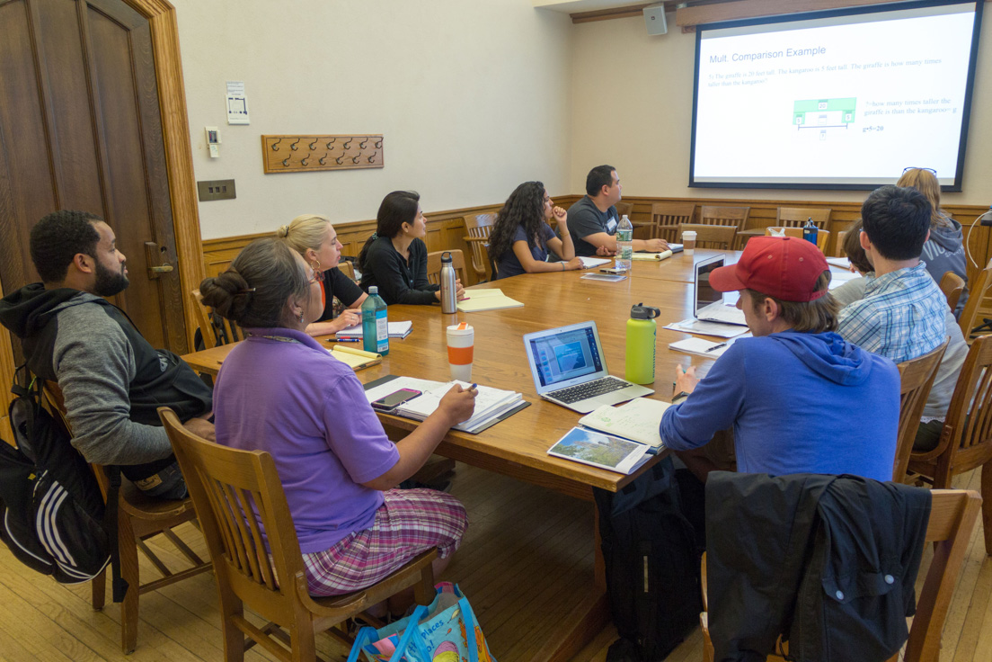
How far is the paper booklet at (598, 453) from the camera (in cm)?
152.0
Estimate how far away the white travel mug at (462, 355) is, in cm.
195.4
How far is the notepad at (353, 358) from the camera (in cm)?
222.9
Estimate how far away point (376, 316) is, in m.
2.27
